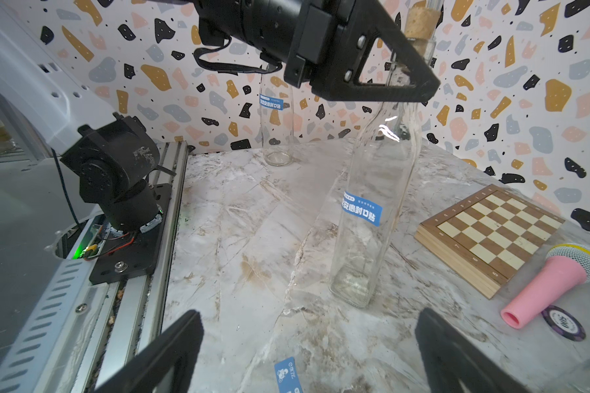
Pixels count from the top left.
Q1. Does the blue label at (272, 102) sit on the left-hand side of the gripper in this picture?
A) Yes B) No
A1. A) Yes

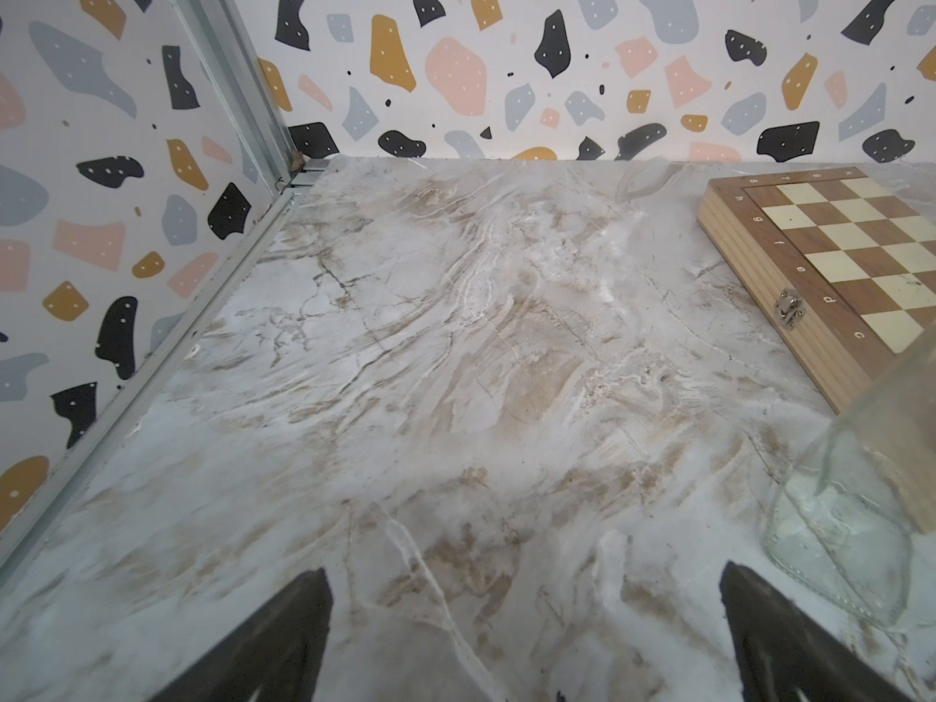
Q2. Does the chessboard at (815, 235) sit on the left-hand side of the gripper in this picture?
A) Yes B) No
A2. B) No

